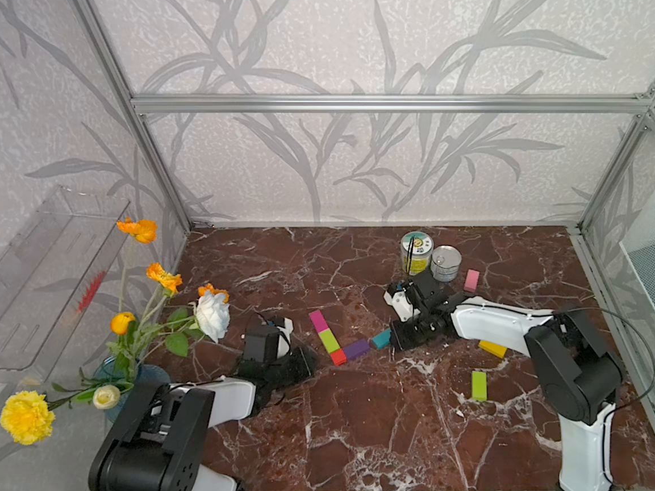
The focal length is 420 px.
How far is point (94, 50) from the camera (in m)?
0.848
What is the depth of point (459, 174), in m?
1.147
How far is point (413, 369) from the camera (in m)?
0.947
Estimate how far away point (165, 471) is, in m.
0.439
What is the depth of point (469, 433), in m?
0.854
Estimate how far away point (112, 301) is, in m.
0.931
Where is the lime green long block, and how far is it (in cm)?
(332, 344), 97.3 cm
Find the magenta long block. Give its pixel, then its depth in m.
(319, 321), 1.006 m
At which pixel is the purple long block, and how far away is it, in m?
(362, 347), 0.975 m
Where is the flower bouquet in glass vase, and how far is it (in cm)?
(28, 416), 59.3 cm
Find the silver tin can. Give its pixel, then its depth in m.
(445, 261), 1.075 m
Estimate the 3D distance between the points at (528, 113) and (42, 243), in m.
1.052
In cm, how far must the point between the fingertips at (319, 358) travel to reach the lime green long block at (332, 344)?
4.8
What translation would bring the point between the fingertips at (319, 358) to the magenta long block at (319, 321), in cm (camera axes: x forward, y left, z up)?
6.3, 0.7, 7.4
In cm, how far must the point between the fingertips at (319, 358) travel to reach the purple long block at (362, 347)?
10.3
